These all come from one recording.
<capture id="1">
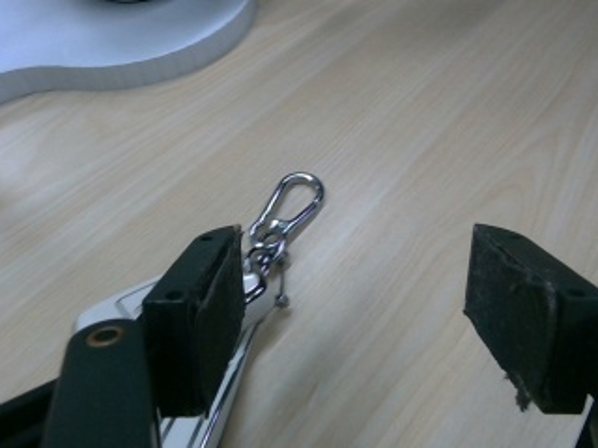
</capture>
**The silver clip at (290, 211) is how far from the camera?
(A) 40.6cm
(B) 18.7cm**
B

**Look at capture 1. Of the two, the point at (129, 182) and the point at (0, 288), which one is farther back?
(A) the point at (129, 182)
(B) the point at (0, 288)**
A

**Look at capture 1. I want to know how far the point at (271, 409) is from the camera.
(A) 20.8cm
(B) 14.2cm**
B

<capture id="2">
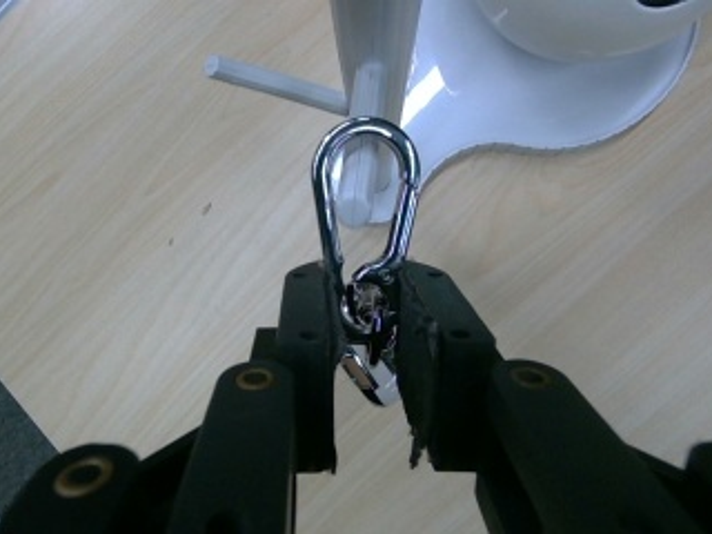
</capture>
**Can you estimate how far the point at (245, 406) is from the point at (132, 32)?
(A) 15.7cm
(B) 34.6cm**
B

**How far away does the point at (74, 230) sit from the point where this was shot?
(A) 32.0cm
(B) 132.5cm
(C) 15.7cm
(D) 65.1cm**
A

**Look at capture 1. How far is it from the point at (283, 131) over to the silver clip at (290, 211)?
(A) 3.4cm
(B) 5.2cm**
B

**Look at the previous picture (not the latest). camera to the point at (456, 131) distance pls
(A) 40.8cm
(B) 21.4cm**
B

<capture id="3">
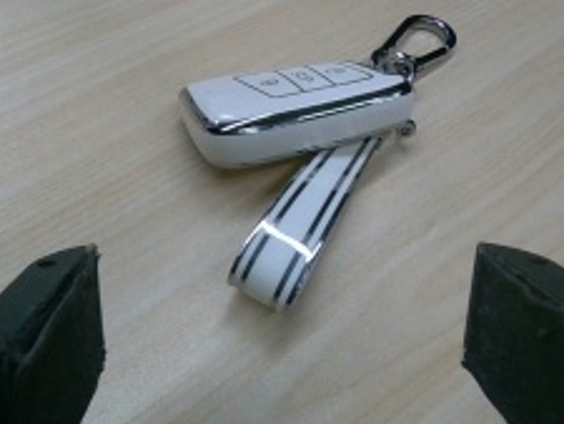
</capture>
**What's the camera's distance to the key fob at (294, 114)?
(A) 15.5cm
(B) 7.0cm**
A

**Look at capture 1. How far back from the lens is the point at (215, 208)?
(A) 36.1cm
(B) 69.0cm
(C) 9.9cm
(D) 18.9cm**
D

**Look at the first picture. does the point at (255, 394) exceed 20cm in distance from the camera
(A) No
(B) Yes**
A

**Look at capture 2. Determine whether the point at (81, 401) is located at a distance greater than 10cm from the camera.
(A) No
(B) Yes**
B

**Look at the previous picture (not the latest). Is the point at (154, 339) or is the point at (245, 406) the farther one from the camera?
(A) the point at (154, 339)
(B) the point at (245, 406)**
A

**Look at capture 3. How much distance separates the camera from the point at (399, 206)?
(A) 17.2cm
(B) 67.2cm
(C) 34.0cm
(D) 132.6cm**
A

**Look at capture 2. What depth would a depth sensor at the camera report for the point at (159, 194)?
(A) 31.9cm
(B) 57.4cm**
A

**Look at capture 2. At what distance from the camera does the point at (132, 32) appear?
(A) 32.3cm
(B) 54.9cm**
A

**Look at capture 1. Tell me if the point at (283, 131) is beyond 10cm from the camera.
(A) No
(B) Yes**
B

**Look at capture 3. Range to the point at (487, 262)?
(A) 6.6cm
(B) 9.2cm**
B

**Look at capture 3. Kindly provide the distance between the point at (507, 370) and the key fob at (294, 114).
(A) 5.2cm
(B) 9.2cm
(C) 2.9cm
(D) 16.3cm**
B

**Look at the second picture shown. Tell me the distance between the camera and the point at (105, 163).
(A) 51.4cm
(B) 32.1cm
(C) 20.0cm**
B

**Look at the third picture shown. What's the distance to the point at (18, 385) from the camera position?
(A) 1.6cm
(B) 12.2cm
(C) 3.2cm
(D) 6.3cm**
D

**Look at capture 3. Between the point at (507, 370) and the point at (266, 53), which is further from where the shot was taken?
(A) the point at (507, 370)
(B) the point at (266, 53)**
B

